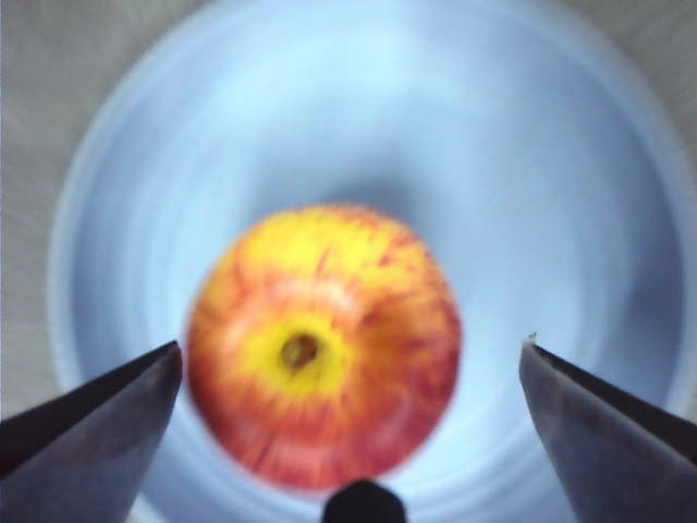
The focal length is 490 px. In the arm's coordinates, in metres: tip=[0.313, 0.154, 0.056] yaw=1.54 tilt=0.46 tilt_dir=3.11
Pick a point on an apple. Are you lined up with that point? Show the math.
Apple: pixel (322, 343)
Spot straight below the gripper: (356, 354)
Error right in the picture ~ -0.008 m
Error up in the picture ~ 0.005 m
Picture right, in the arm's axes = (cos(yaw), sin(yaw)) = (cos(1.54), sin(1.54)) = (0.031, 1.000)
Picture up, in the arm's axes = (-sin(yaw), cos(yaw)) = (-1.000, 0.031)
Move = error right * picture right + error up * picture up = -0.008 * (0.031, 1.000) + 0.005 * (-1.000, 0.031) = (-0.005, -0.008) m
New position = tip + move = (0.313, 0.154) + (-0.005, -0.008) = (0.308, 0.146) m
Length of the move = sqrt((-0.005)**2 + (-0.008)**2) = 0.009 m
Lined up (within 0.02 m)? 0.009 < 0.02, so yes
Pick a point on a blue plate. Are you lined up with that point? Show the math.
Blue plate: pixel (523, 142)
Spot straight below the gripper: (356, 354)
Error right in the picture ~ 0.058 m
Error up in the picture ~ 0.071 m
Picture right, in the arm's axes = (cos(yaw), sin(yaw)) = (cos(1.54), sin(1.54)) = (0.031, 1.000)
Picture up, in the arm's axes = (-sin(yaw), cos(yaw)) = (-1.000, 0.031)
Move = error right * picture right + error up * picture up = 0.058 * (0.031, 1.000) + 0.071 * (-1.000, 0.031) = (-0.069, 0.060) m
New position = tip + move = (0.313, 0.154) + (-0.069, 0.060) = (0.244, 0.214) m
Length of the move = sqrt((-0.069)**2 + 0.060**2) = 0.091 m
Lined up (within 0.02 m)? 0.091 >= 0.02, so no
